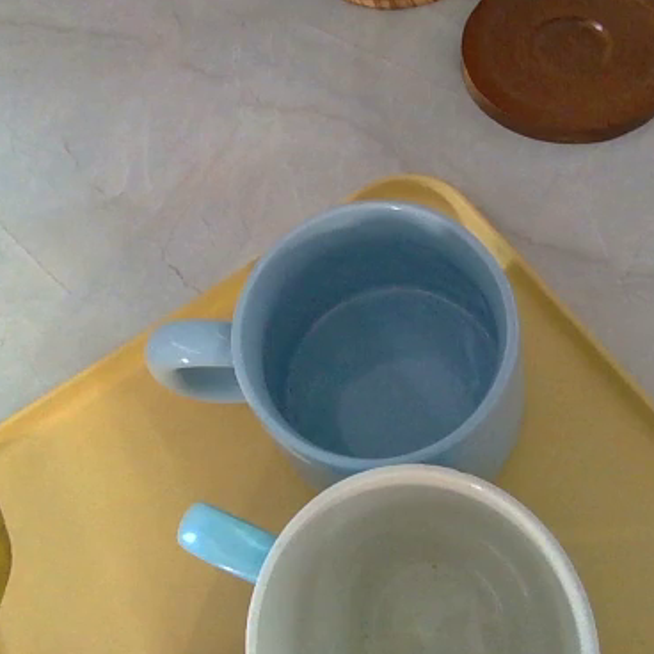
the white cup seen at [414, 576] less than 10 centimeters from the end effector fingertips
no
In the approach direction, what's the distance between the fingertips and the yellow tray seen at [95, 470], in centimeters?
16.2 centimeters
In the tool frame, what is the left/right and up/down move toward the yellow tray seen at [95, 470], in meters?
left by 0.108 meters, down by 0.141 meters
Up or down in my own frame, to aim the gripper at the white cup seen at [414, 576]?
down
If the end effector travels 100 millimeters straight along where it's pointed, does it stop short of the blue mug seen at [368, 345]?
yes
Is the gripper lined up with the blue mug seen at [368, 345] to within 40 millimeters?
no
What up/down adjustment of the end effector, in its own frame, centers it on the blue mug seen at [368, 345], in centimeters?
down by 9.2 centimeters
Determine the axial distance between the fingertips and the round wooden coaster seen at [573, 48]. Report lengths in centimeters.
29.9 centimeters
